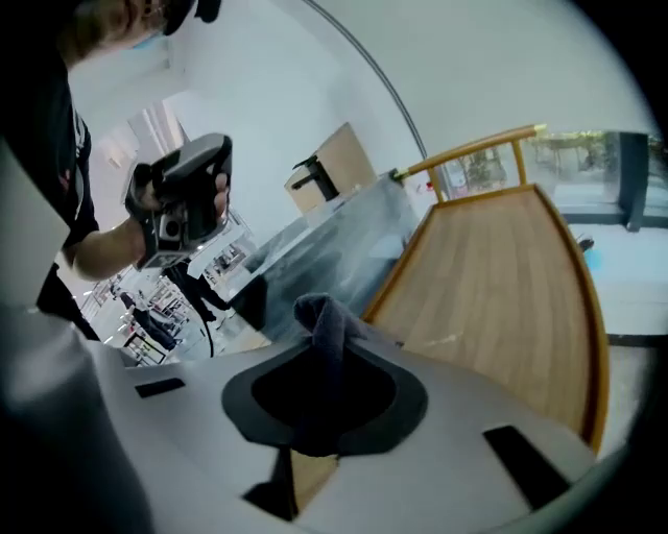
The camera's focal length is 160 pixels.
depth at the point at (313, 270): 259mm
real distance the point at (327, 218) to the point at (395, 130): 450mm
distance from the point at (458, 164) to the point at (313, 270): 1082mm
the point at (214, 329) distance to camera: 1742mm
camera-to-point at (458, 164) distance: 695mm
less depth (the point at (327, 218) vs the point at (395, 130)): The point at (327, 218)
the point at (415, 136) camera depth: 470mm
